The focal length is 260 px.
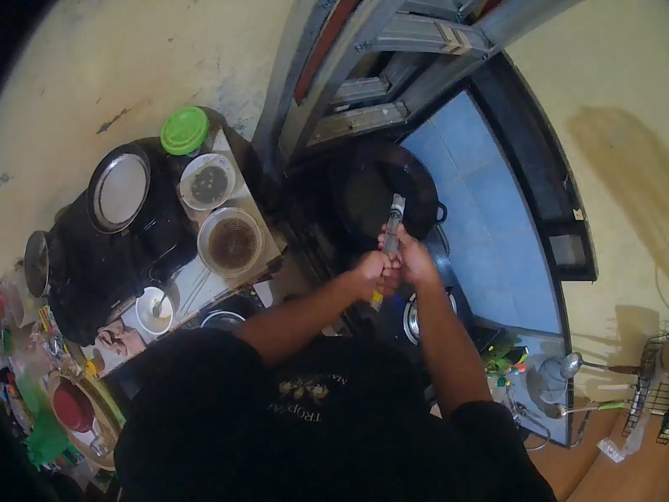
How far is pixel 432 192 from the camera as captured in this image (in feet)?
2.294

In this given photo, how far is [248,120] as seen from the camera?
0.780 meters

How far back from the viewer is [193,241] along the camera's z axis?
0.594 meters

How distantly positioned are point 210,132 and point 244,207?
0.256 m

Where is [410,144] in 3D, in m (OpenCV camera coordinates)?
(0.237, -0.344, 0.756)

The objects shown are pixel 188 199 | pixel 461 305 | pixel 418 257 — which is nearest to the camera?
pixel 418 257

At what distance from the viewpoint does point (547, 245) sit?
482 millimetres

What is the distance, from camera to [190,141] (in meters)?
0.531

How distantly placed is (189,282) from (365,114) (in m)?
0.672

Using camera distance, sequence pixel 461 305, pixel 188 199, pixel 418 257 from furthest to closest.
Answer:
pixel 461 305 → pixel 188 199 → pixel 418 257

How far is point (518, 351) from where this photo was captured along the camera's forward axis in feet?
2.062

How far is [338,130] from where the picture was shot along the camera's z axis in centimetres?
64.8

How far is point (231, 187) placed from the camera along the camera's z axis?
611 mm

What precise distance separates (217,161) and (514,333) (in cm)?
107.4

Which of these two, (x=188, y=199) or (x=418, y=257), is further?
(x=188, y=199)

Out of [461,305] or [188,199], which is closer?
[188,199]

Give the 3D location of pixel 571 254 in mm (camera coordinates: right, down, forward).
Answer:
(623, 9, 469)

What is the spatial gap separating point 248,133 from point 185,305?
63.0 centimetres

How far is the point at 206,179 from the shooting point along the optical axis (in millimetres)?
594

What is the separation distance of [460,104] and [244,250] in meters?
0.656

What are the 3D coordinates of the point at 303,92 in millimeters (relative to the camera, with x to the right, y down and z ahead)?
(-65, -295, 415)

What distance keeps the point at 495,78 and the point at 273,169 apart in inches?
28.80

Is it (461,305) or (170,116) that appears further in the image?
(461,305)
